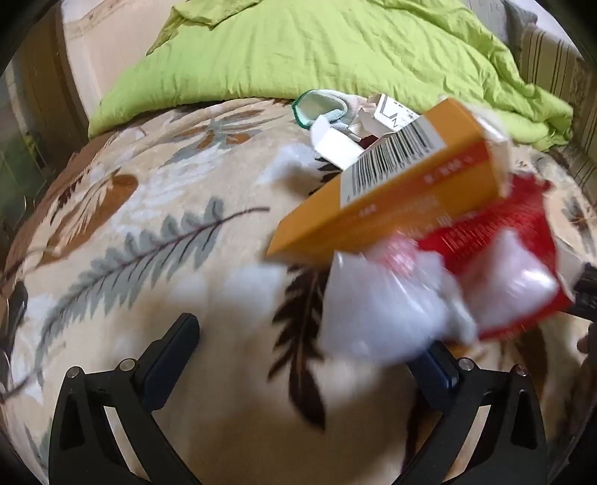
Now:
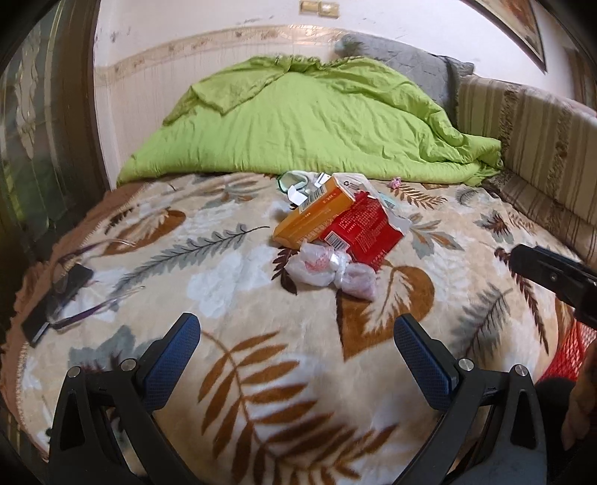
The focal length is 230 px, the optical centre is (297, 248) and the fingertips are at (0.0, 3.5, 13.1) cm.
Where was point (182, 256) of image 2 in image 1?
[111, 278]
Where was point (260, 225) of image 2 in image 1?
[250, 203]
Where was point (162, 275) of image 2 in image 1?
[82, 323]
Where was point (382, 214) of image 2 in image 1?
[542, 230]
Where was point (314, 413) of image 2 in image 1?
out of view
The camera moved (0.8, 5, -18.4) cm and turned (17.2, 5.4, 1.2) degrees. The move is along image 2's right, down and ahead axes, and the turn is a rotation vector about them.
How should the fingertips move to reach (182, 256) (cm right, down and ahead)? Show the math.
In image 1: (111, 278)
Lens distortion: too large to triangulate
Depth by eye ≈ 28.5 cm
Right of the camera ≈ -15.7 cm
Down from the camera ≈ 1.1 cm
Offset = (right, down, depth) - fingertips = (-15.7, 1.1, 28.5) - (0.0, 3.5, 13.1) = (-15.7, -2.4, 15.4) cm
Between the fingers? no
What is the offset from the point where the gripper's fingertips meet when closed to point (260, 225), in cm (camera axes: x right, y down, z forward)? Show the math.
In image 1: (250, 203)
Lens distortion: small
Corrected for the turn = (250, 203) rotated by (-17.2, -5.4, -1.2) degrees = (227, 274)
Parallax in y = 274 - 225 = 49 px
Pixels from centre = 274 - 248 = 26 px
Depth = (focal length × move down - pixels from centre × move ahead) / parallax = (230 × 5 - 26 × (-18.4)) / 49 = (1150 - (-478.4)) / 49 = 1628.4 / 49 = 33.2 cm
Right of the camera = (x - centre x) × depth / focal length = (260 - 297) × 33.2 / 230 = -5.3 cm
Down from the camera = (y - centre y) × depth / focal length = (225 - 248) × 33.2 / 230 = -3.3 cm
Offset = (right, down, depth) - fingertips = (-5.3, -3.3, 33.2) - (0.0, 3.5, 13.1) = (-5.3, -6.8, 20.1) cm
Between the fingers? no
